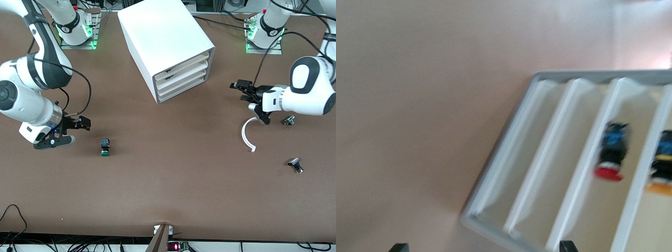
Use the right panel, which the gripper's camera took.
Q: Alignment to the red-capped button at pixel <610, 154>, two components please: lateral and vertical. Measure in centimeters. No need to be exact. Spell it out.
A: Right sixteen centimetres, up four centimetres
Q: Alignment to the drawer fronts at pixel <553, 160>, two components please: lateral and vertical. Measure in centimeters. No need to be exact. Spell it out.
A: Right eight centimetres, up three centimetres
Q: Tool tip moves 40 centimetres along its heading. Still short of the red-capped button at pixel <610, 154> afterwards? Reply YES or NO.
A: NO
